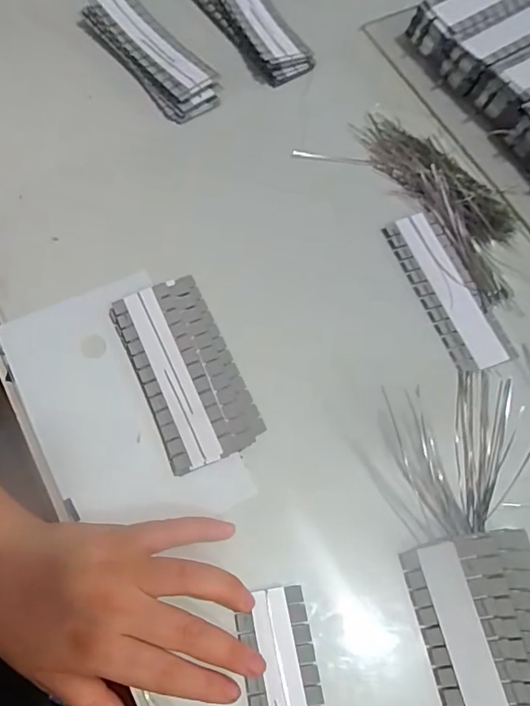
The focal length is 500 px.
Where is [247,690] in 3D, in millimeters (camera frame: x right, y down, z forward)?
(-9, 182, 239)

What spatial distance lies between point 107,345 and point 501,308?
0.882ft

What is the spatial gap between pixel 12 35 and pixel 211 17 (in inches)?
6.59

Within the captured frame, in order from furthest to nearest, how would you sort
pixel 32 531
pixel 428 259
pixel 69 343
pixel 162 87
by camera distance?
pixel 162 87 > pixel 428 259 > pixel 69 343 > pixel 32 531

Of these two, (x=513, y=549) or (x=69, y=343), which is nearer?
(x=513, y=549)

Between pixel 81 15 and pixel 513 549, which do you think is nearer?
pixel 513 549

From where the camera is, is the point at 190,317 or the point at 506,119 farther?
the point at 506,119

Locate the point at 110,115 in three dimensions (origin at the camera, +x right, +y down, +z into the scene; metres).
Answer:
(-0.127, -0.180, 0.438)

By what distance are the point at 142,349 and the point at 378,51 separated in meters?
0.328

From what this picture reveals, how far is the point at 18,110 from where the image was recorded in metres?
0.438

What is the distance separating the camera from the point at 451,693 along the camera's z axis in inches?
9.68

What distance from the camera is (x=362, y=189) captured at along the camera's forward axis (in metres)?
0.417

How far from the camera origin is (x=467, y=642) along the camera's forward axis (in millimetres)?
253

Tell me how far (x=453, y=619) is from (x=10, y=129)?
1.547 feet

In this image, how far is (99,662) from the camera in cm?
20.9

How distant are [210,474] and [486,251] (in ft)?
0.833

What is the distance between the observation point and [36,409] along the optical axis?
30.8 centimetres

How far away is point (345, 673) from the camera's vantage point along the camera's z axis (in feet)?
0.815

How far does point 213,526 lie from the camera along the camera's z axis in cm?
26.6

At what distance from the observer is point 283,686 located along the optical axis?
0.787 feet

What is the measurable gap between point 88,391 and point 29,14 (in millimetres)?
357

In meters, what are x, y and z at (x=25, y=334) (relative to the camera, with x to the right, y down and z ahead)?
(-0.161, -0.009, 0.331)

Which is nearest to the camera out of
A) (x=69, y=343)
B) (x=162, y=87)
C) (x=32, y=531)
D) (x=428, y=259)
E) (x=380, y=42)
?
(x=32, y=531)
